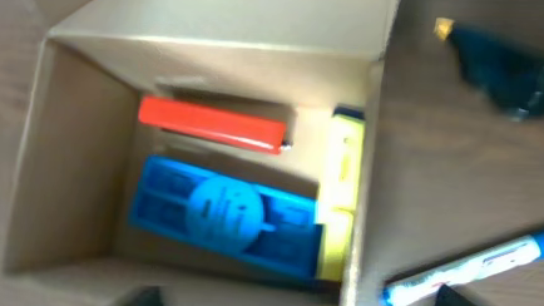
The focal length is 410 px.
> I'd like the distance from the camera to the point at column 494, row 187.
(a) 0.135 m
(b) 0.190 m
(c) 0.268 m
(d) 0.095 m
(c)
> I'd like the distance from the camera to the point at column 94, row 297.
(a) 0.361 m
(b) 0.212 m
(b)
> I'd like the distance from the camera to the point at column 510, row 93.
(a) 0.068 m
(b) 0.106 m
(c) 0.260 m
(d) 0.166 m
(c)
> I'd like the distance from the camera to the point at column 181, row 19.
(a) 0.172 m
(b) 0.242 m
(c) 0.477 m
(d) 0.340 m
(b)
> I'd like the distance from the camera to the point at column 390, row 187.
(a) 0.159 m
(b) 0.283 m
(b)
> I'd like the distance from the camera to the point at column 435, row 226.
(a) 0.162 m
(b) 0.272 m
(b)
